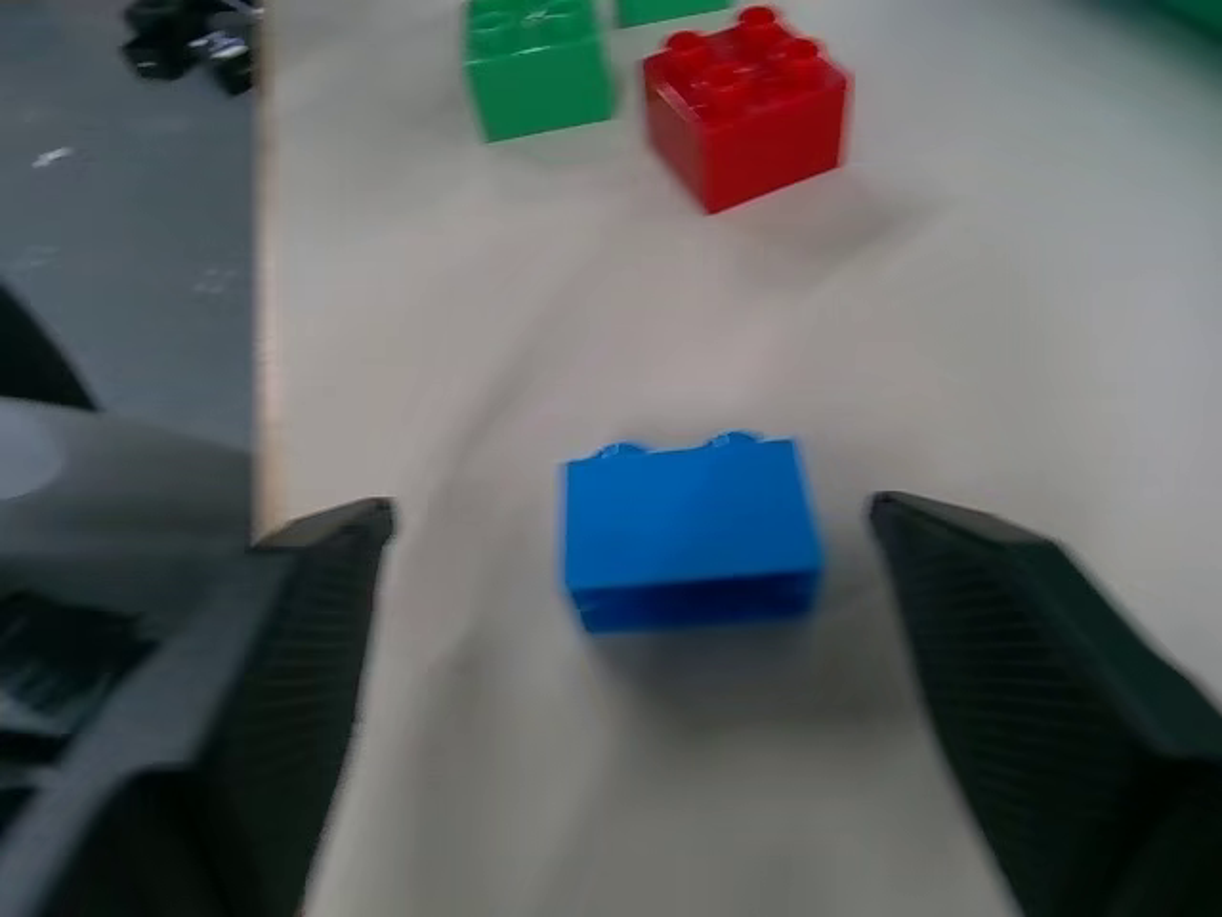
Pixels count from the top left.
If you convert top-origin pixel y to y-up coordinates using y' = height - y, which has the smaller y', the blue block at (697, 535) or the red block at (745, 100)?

the blue block

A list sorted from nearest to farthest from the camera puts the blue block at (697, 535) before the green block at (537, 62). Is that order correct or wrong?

correct

